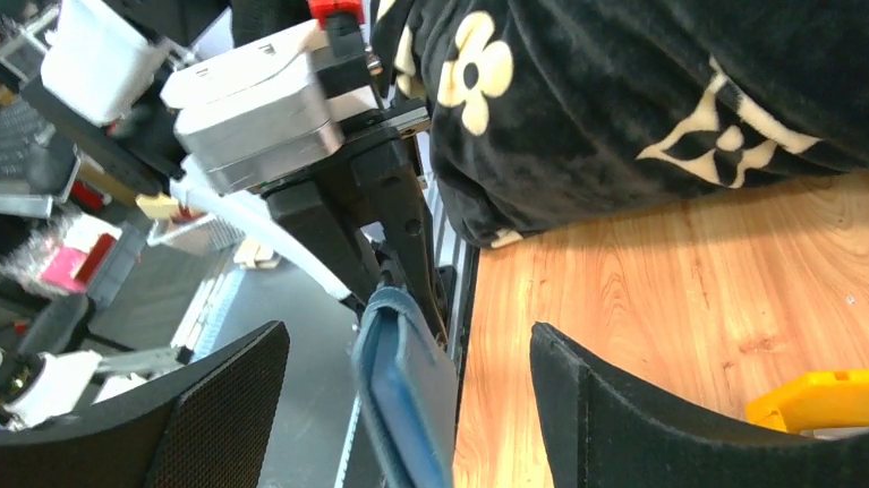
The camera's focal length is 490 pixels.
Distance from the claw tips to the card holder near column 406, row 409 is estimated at 40 mm.
